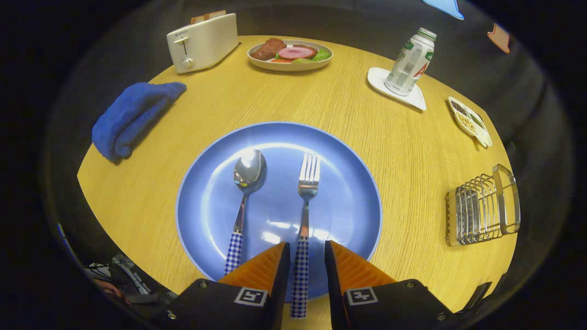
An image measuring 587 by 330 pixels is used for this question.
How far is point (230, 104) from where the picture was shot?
26.9cm

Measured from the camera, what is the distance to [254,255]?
145 millimetres

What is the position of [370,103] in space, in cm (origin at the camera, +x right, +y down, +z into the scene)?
(13.4, -12.9, 28.2)

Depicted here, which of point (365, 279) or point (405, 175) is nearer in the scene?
point (365, 279)

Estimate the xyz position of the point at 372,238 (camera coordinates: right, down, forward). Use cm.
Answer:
(7.1, 7.7, 13.9)

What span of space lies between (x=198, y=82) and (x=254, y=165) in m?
0.307

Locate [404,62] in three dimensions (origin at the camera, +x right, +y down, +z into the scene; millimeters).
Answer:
(205, -233, 241)

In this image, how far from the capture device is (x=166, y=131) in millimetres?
241

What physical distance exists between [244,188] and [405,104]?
1.129ft

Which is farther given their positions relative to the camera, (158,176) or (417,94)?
(417,94)

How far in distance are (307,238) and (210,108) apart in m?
0.266

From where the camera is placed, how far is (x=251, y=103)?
26.8 cm

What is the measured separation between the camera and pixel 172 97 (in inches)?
10.34

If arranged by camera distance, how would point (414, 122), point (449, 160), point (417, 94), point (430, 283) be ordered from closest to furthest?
point (430, 283) < point (449, 160) < point (414, 122) < point (417, 94)

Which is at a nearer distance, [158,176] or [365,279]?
[365,279]

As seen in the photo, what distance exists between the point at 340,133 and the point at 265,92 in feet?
0.510

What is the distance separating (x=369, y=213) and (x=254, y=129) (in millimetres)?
167

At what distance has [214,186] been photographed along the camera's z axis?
178mm

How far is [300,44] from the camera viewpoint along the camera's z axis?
0.379m

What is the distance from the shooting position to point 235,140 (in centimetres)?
20.2

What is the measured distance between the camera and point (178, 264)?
0.441ft

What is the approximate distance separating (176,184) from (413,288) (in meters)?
0.248

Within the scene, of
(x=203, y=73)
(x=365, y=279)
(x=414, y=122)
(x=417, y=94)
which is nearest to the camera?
(x=365, y=279)
